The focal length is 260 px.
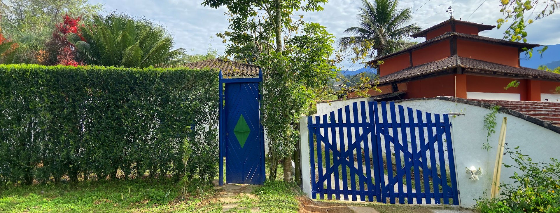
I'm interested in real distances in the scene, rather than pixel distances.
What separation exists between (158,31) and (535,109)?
13617mm

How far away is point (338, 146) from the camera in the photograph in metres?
9.68

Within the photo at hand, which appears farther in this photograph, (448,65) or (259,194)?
(448,65)

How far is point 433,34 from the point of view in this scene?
15812 mm

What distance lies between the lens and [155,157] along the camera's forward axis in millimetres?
4484

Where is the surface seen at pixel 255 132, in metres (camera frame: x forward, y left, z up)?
(4.60, 0.42, -0.46)

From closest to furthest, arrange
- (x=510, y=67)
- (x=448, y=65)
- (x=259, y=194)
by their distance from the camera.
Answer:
(x=259, y=194), (x=448, y=65), (x=510, y=67)

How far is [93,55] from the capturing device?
11.8 meters

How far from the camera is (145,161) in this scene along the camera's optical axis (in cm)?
442

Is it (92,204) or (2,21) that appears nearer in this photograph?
(92,204)

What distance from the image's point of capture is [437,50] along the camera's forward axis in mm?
13000

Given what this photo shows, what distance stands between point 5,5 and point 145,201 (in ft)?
82.5

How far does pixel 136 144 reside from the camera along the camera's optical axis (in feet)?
14.6

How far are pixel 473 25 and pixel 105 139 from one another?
18.9 meters

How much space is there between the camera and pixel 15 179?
4.38m

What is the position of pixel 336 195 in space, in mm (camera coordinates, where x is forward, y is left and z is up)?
(4246, -919, -1453)

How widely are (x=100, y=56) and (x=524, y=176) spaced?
46.7 feet

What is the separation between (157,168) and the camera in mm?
4672

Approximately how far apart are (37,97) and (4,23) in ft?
71.5

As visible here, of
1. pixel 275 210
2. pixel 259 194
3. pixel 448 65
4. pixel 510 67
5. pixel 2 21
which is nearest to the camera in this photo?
pixel 275 210

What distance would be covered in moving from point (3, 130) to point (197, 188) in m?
3.30

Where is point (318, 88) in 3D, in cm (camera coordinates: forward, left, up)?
(494, -74, 35)
